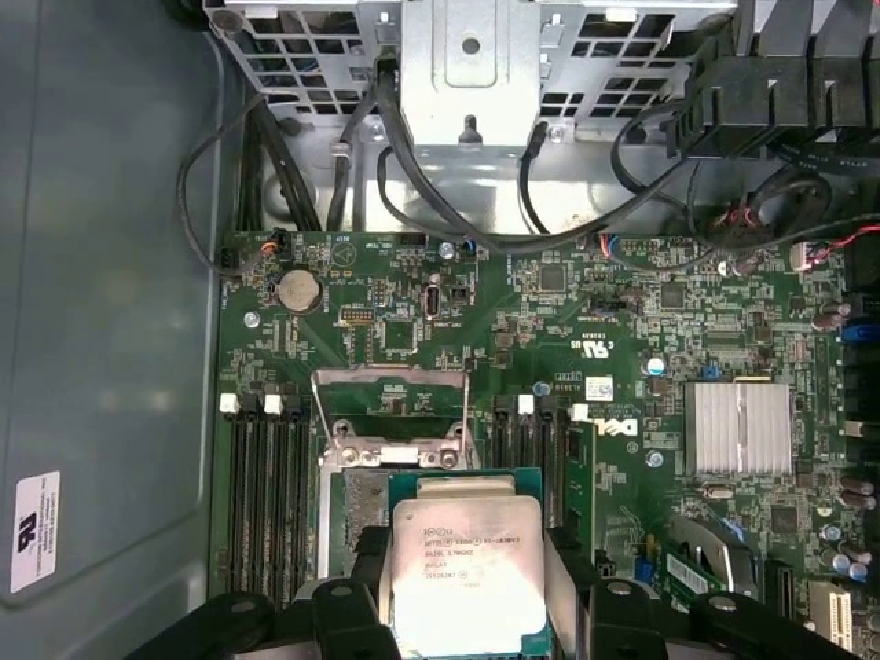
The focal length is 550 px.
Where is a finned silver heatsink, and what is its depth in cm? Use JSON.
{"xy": [737, 429], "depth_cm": 24.7}
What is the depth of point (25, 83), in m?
0.136
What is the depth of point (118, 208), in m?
0.184
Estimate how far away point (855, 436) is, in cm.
25.4
